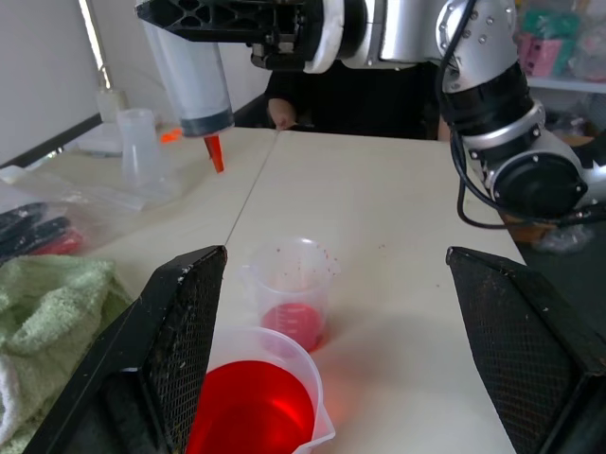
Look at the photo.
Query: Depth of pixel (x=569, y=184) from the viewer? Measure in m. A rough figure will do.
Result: 0.26 meters.
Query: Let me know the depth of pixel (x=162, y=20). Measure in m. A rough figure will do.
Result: 0.16 meters.
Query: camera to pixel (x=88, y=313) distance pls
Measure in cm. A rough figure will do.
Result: 32 centimeters.
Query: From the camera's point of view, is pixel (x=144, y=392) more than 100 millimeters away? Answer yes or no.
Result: No.
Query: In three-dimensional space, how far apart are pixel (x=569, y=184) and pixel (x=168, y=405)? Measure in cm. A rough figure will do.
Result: 29 centimeters.
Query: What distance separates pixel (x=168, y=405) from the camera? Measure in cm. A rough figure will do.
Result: 6 centimeters.
